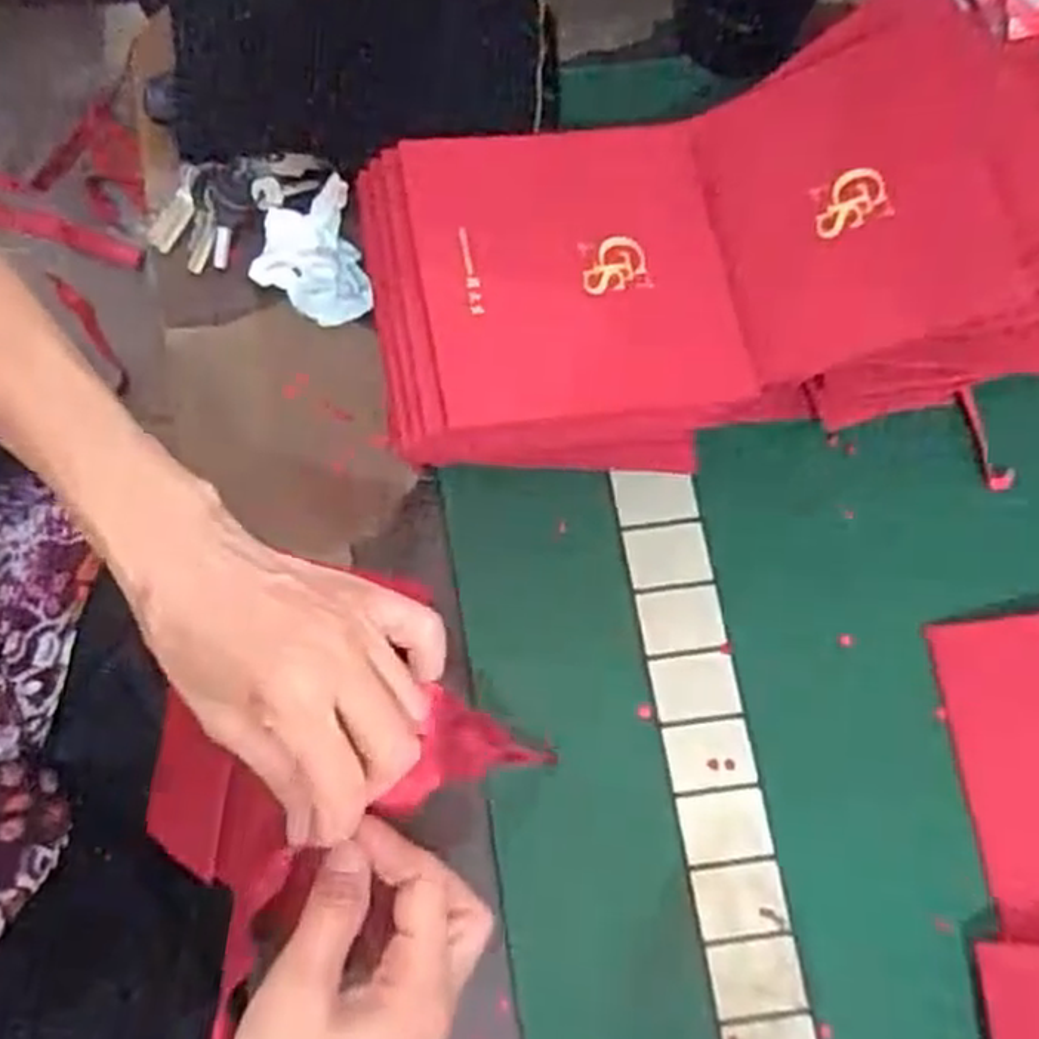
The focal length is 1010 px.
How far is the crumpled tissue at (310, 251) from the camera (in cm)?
51.6
